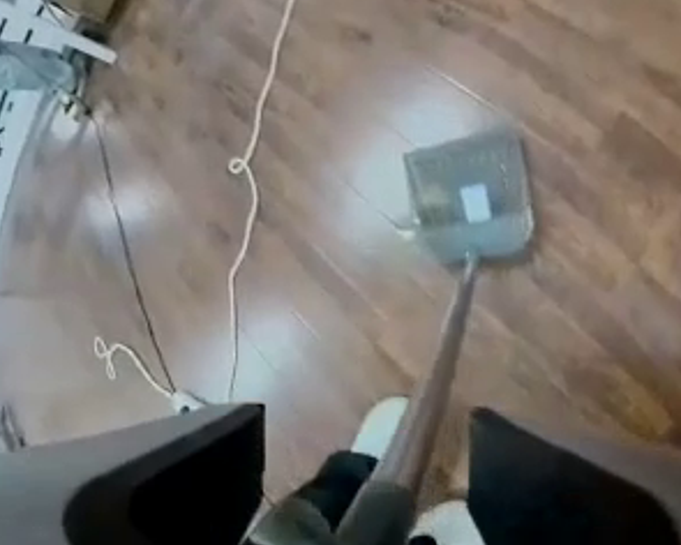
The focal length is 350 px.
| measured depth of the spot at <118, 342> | 1241 mm |
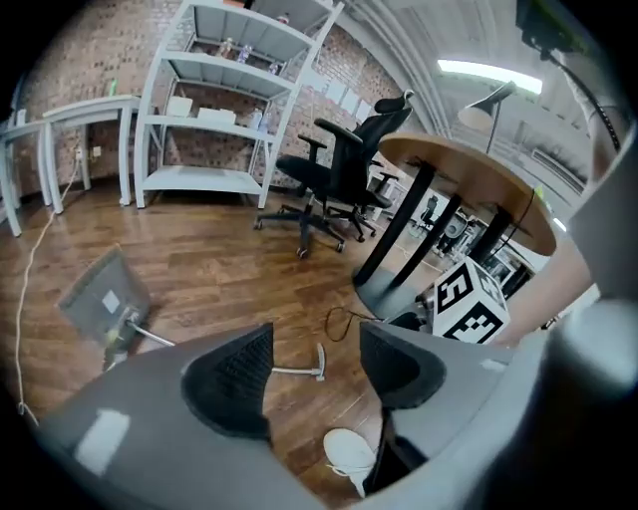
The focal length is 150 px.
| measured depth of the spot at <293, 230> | 1129 mm |
